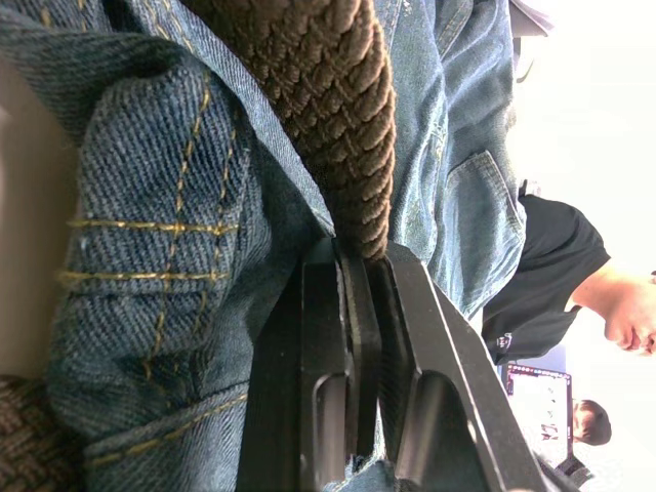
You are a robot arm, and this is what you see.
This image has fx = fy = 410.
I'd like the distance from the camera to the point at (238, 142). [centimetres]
6.3 cm
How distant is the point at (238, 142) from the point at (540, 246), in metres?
0.960 m
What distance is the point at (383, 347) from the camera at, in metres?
0.066 m
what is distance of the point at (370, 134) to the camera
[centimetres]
6.9 cm
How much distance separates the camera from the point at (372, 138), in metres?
0.069 m
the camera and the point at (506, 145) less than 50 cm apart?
yes
